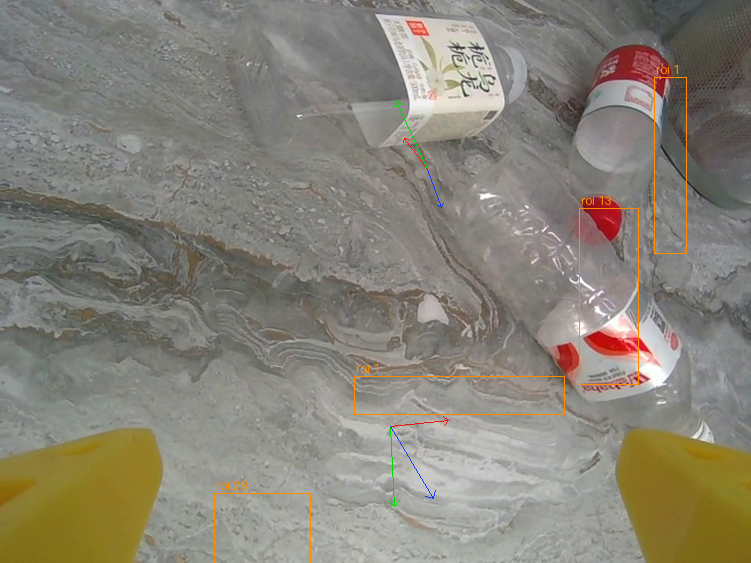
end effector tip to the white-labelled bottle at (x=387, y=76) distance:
0.206m
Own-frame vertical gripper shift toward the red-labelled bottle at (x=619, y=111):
up
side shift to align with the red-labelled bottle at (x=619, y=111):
right 0.177m
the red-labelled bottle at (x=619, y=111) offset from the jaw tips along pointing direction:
0.302m
